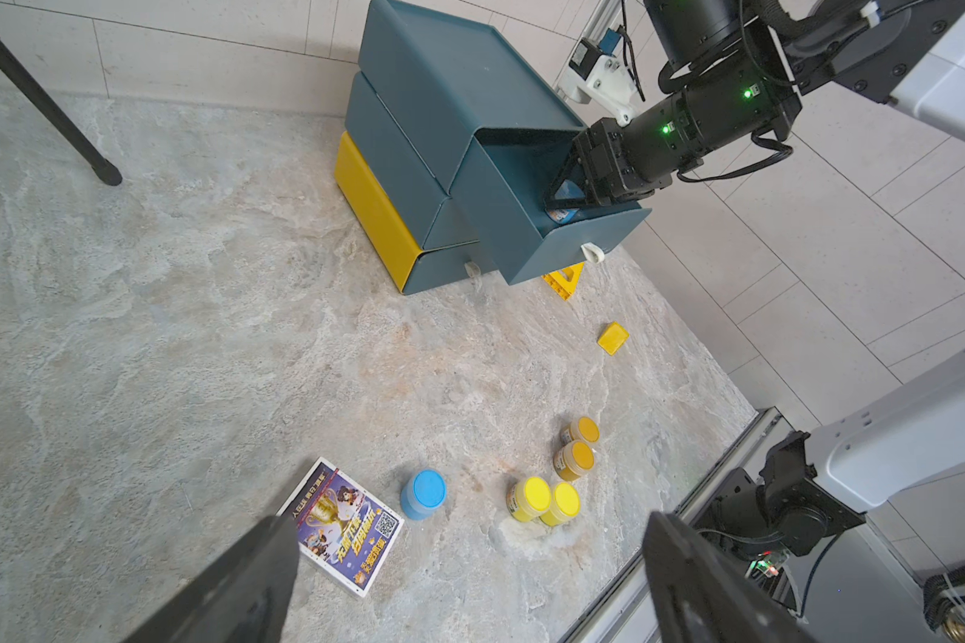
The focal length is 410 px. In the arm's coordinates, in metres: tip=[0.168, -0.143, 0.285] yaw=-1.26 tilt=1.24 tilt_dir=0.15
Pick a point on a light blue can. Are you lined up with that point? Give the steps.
Light blue can: at (423, 495)
Where the gripper would land if it went straight down: (310, 628)
Error right in the picture ≈ 0.062 m
Error up in the picture ≈ 0.079 m
Picture right, in the arm's axes = (cos(yaw), sin(yaw)) = (cos(-1.26), sin(-1.26)) = (0.306, -0.952)
Picture up, in the arm's axes = (-sin(yaw), cos(yaw)) = (0.952, 0.306)
Move = error right · picture right + error up · picture up = 0.062 · (0.306, -0.952) + 0.079 · (0.952, 0.306) = (0.094, -0.035) m
Target = tip + move = (0.168, -0.143) + (0.094, -0.035) = (0.262, -0.178) m
Length of the move = √(0.094² + (-0.035)²) = 0.100 m
Lined up (within 0.02 m)? 0.100 ≥ 0.02, so no
